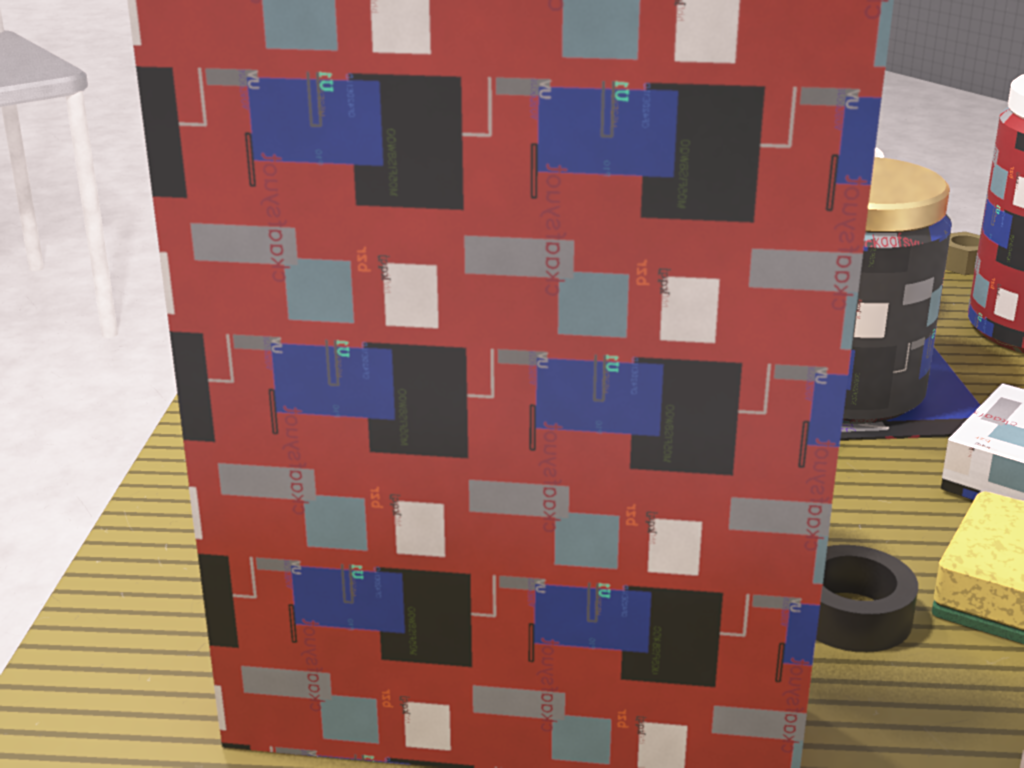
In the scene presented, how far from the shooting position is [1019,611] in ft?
1.783

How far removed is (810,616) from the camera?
1.434 ft

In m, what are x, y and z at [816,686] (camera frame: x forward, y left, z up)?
(0.527, -0.117, -0.116)

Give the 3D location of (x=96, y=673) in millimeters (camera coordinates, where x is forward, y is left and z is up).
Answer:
(534, 162, -113)

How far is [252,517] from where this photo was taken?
44.8 centimetres

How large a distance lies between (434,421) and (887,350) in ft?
1.110

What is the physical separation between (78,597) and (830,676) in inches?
12.24

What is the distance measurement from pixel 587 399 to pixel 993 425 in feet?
1.029

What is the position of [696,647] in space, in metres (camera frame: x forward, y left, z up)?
(0.448, -0.060, -0.086)

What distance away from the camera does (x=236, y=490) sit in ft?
1.457

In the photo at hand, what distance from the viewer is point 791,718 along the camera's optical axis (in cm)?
45.6

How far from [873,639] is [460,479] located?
0.207 meters

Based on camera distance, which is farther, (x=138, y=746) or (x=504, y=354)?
(x=138, y=746)

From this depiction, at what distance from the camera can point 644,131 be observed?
1.224 feet

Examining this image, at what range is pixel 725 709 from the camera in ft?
1.504

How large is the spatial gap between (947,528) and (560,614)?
254 mm

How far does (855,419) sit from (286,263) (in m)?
0.388

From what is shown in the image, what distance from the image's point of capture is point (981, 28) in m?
3.747

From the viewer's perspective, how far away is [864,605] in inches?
21.31

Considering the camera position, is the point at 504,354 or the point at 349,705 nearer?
the point at 504,354

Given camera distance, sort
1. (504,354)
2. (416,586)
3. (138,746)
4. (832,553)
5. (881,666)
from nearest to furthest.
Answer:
(504,354)
(416,586)
(138,746)
(881,666)
(832,553)

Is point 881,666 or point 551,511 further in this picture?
point 881,666

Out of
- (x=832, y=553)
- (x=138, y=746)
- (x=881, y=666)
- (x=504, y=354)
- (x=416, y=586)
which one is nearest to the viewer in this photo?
(x=504, y=354)
